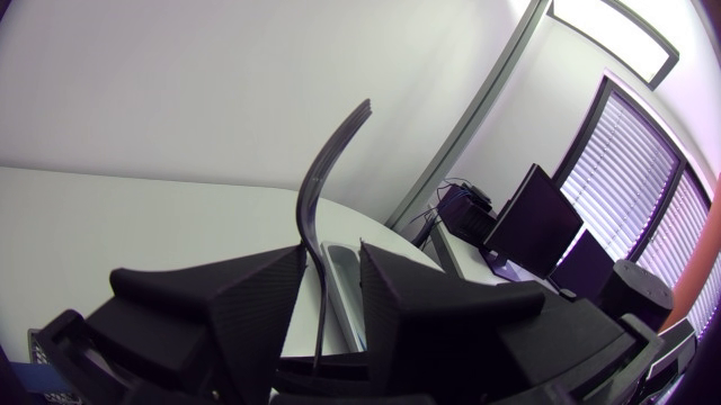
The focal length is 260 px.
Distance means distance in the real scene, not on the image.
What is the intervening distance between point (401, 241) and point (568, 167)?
178.9 centimetres

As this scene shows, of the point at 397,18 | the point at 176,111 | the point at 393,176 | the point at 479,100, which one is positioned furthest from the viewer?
the point at 393,176

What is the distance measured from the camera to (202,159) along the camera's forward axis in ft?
1.80

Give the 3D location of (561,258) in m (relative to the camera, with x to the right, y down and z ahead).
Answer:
(1.325, 0.468, 1.140)

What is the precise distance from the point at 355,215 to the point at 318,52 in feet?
1.76

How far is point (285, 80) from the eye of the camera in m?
0.56

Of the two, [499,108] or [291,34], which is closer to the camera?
[291,34]

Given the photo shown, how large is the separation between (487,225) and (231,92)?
52.08 inches

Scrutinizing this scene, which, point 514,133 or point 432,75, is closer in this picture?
point 432,75

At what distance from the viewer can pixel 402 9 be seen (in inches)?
23.99

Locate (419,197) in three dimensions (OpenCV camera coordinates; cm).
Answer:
(25.0, 5.0, 89.3)

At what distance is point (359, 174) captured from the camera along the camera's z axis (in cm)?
100.4

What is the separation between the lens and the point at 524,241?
3.467 feet

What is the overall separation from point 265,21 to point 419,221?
137.8 centimetres

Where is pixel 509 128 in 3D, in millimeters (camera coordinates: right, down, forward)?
(1303, -448, 1759)

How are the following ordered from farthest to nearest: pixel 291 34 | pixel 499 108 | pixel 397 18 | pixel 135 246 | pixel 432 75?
pixel 499 108
pixel 432 75
pixel 397 18
pixel 291 34
pixel 135 246

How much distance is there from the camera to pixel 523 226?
1023 millimetres

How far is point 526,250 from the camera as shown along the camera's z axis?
107.9 cm

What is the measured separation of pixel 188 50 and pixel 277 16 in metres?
0.20

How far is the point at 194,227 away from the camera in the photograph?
0.44 meters

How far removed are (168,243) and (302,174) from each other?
19.30 inches

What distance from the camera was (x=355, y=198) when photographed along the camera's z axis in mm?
1089

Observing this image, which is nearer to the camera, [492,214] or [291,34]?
[291,34]
